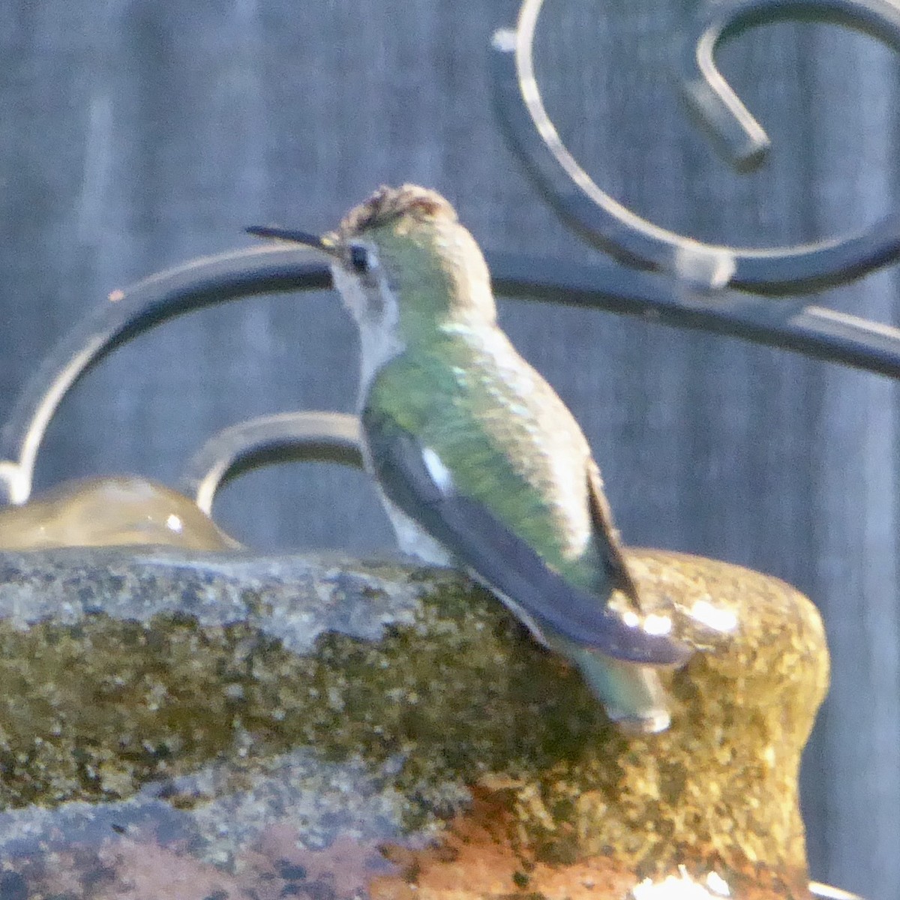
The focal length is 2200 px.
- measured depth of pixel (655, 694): 27.6 centimetres.
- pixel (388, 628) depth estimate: 27.0 centimetres.
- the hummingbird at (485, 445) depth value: 30.3 centimetres.
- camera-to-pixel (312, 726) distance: 27.1 centimetres.
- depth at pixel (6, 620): 26.7 centimetres.
